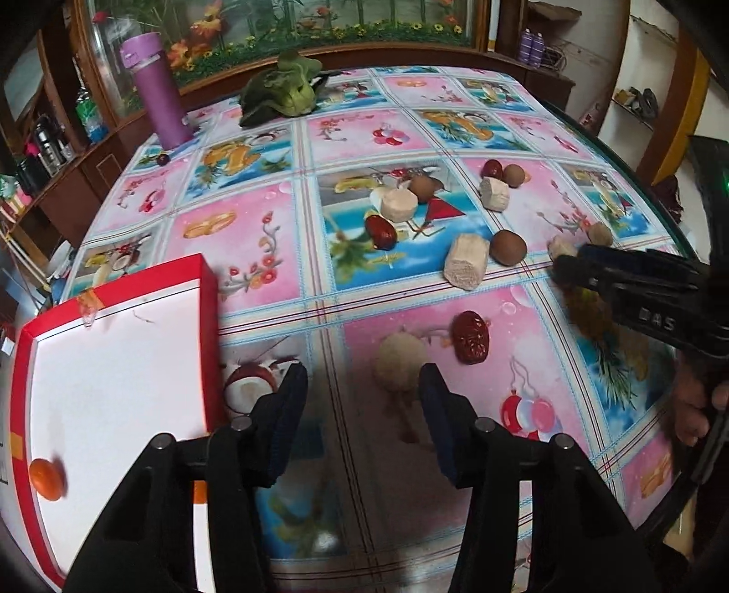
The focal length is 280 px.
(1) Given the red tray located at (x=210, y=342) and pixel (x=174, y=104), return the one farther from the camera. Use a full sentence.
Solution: Ranking the red tray located at (x=210, y=342) and pixel (x=174, y=104) by depth, the farther comes out as pixel (x=174, y=104).
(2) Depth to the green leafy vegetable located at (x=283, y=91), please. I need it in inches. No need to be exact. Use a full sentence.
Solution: The distance between the lens and the green leafy vegetable located at (x=283, y=91) is 11 inches.
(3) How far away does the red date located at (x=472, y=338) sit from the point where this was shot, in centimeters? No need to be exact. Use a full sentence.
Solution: Relative to the camera, the red date located at (x=472, y=338) sits at a depth of 14 centimeters.
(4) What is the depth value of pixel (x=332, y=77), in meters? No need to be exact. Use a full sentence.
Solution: From where the picture was taken, pixel (x=332, y=77) is about 0.39 meters away.
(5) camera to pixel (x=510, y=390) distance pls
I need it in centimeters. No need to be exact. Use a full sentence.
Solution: In this image, the depth of pixel (x=510, y=390) is roughly 13 centimeters.
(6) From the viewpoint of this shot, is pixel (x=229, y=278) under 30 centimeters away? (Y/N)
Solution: Y
